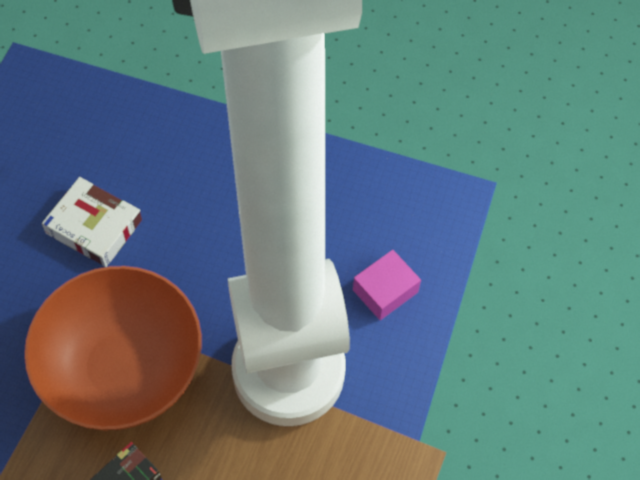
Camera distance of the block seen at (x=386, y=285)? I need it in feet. 3.9
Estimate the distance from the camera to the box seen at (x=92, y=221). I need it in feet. 4.1
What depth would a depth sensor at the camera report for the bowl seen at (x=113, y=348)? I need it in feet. 3.9
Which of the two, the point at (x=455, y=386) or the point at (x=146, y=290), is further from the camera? point at (x=455, y=386)
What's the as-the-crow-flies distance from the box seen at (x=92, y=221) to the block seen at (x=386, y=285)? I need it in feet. 1.1
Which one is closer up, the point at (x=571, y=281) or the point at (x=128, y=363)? point at (x=128, y=363)
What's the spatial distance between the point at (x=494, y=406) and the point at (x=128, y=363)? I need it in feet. 3.6
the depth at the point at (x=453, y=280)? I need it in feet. 4.1
